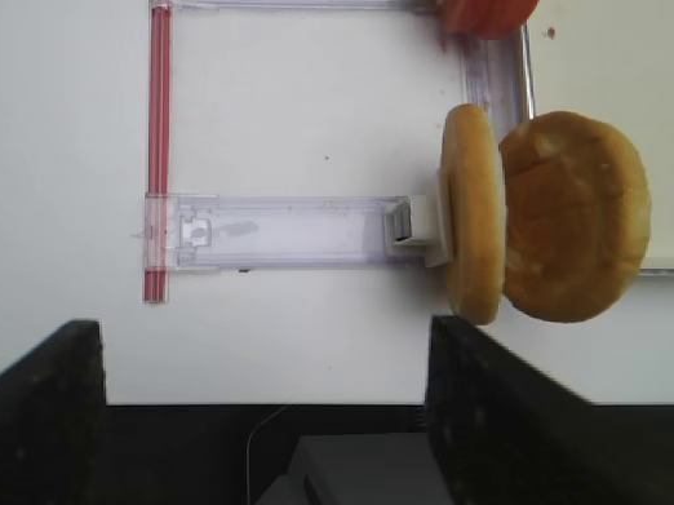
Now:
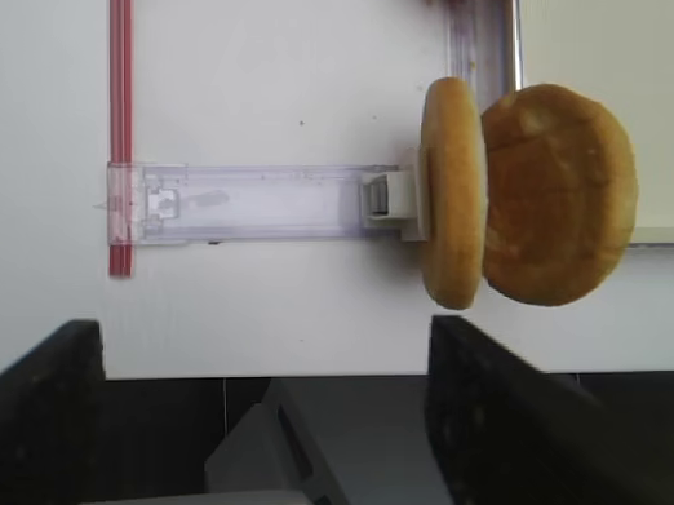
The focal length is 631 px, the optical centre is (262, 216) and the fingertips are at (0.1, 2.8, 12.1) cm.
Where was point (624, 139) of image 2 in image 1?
[634, 153]
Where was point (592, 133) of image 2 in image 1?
[603, 149]
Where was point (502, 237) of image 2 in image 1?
[524, 256]
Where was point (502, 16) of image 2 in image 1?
[514, 59]
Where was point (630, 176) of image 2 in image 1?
[643, 187]
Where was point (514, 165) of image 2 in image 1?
[532, 187]
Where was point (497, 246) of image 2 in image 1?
[519, 266]
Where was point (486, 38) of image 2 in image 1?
[499, 80]
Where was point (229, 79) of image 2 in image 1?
[259, 119]
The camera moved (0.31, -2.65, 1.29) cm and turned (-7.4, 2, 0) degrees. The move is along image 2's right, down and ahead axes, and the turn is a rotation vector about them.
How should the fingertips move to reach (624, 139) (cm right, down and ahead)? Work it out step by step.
Same point in image 1: (634, 153)
Lens distortion: small
With the camera's turn undone = (634, 153) rotated by (7.4, -2, 0) degrees = (612, 71)
Parallax in y = 71 - 139 = -68 px
Pixels from centre = 71 - 216 = -145 px
Depth = (focal length * move down - pixels from centre * move ahead) / parallax = (631 * (-2.65) - (-145) * 1.29) / (-68) = (-1672.15 - (-187.05)) / (-68) = -1485.1 / (-68) = 21.8 cm
Right of the camera = (x - centre x) * depth / focal length = (624 - 262) * 21.8 / 631 = 12.5 cm
Down from the camera = (y - centre y) * depth / focal length = (139 - 216) * 21.8 / 631 = -2.7 cm
Offset = (right, down, depth) - fingertips = (12.5, -2.7, 21.8) - (0.1, 2.8, 12.1) = (12.4, -5.5, 9.7) cm
Between the fingers? no
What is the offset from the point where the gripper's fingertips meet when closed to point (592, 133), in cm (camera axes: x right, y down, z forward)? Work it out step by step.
Same point in image 1: (603, 149)
Lens distortion: small
With the camera's turn undone = (603, 149) rotated by (7.4, -2, 0) degrees = (582, 67)
Parallax in y = 67 - 133 = -66 px
Pixels from centre = 67 - 216 = -149 px
Depth = (focal length * move down - pixels from centre * move ahead) / parallax = (631 * (-2.65) - (-149) * 1.29) / (-66) = (-1672.15 - (-192.21)) / (-66) = -1479.94 / (-66) = 22.4 cm
Right of the camera = (x - centre x) * depth / focal length = (592 - 262) * 22.4 / 631 = 11.7 cm
Down from the camera = (y - centre y) * depth / focal length = (133 - 216) * 22.4 / 631 = -2.9 cm
Offset = (right, down, depth) - fingertips = (11.7, -2.9, 22.4) - (0.1, 2.8, 12.1) = (11.6, -5.7, 10.3) cm
Between the fingers? no
